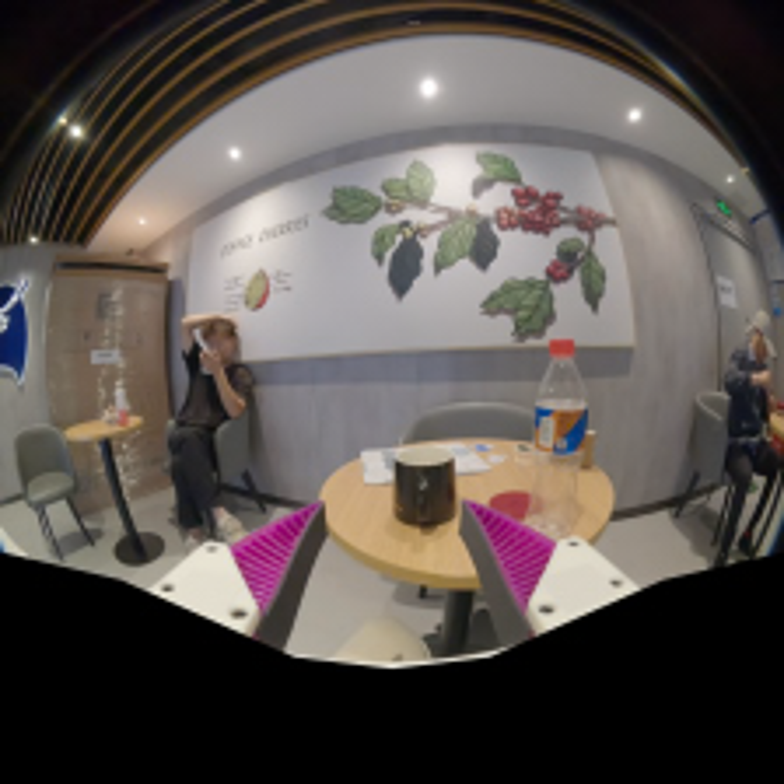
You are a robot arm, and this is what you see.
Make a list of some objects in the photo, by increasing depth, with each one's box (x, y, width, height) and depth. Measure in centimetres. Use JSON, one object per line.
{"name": "clear plastic bottle", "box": [525, 340, 63, 199], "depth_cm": 28.6}
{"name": "red round lid", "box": [550, 340, 24, 17], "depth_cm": 29.1}
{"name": "black mug", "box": [396, 448, 59, 77], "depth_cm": 39.9}
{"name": "red round lid", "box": [490, 490, 49, 32], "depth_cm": 42.9}
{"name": "small round wooden table", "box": [318, 438, 298, 216], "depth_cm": 43.8}
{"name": "white paper", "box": [360, 444, 130, 42], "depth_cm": 66.0}
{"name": "gray chair", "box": [402, 402, 134, 42], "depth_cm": 126.5}
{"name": "coffee cherry wall picture", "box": [322, 150, 294, 190], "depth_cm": 138.4}
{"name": "gray chair", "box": [203, 410, 98, 129], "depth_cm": 163.2}
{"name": "coffee cherry wall picture", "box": [245, 270, 25, 42], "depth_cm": 176.7}

